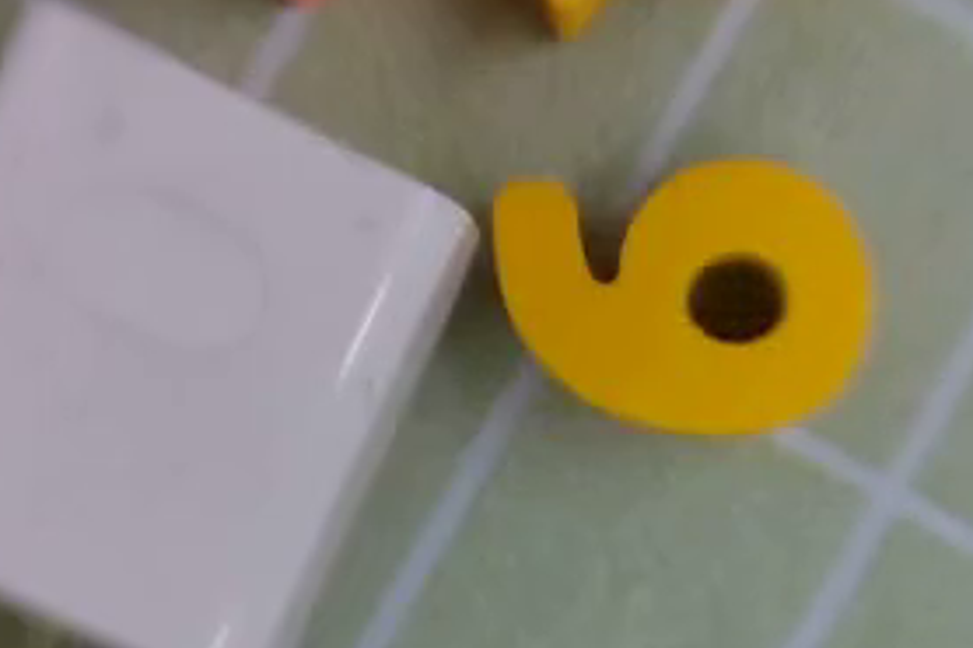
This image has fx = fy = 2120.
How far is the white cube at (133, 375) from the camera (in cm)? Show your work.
Physical size ≈ 5.1 cm
Opposite edges: (23, 608), (262, 105)
Apparent size = sqrt((262 - 23)^2 + (608 - 105)^2) = 557 px
Depth = focal length * physical size / apparent size = 2120 * 5.1 / 557 = 19.4 cm
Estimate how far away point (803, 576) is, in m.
0.230
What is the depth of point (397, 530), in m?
0.229
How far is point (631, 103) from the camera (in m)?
0.230
